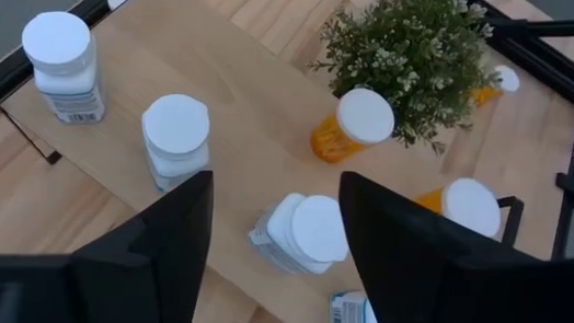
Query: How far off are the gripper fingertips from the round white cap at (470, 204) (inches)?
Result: Something like 8.8 inches.
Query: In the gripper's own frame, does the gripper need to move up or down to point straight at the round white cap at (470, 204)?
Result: It's down in the gripper's frame.
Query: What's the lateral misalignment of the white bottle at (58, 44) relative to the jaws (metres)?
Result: Approximately 0.129 metres left.
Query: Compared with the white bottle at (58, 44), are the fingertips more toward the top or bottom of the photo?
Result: The fingertips are nearer the bottom of the photo than the white bottle at (58, 44).
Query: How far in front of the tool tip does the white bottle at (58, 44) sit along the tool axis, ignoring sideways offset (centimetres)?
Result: Roughly 12.7 centimetres ahead of the tips.
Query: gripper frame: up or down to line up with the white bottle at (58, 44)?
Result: It's up in the gripper's frame.
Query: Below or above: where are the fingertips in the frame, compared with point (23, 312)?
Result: In the frame, the fingertips are above point (23, 312).
